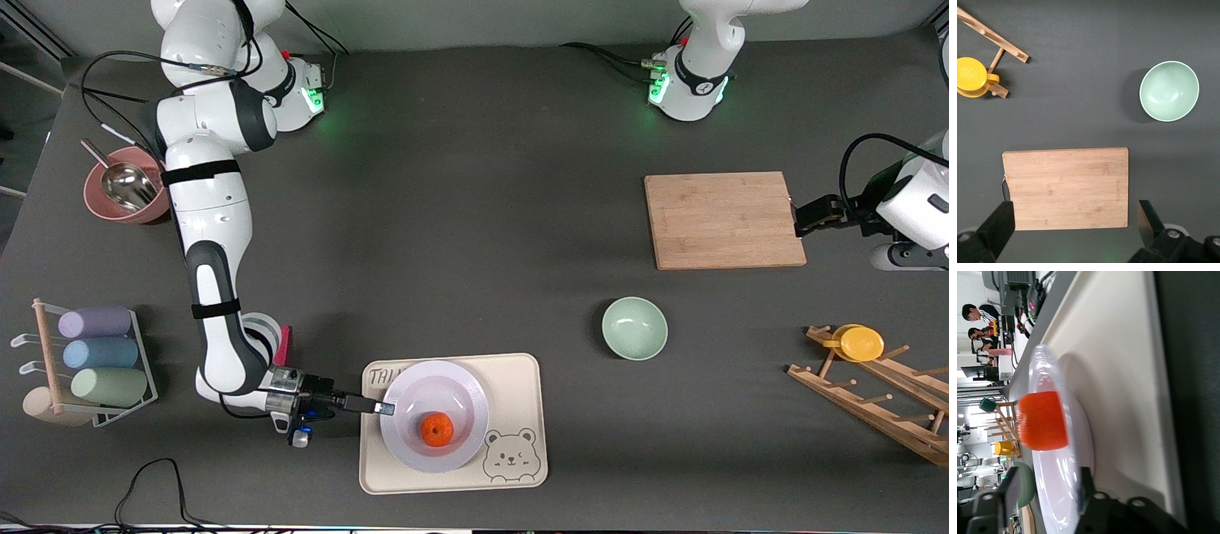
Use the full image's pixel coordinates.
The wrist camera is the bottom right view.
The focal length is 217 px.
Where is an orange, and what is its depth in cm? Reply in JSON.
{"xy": [1043, 420], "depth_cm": 21.3}
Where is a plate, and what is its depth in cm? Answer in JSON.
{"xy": [1066, 491], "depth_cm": 25.5}
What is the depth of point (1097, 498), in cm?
11.4
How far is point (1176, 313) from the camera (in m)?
0.104
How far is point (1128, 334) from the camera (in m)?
0.138
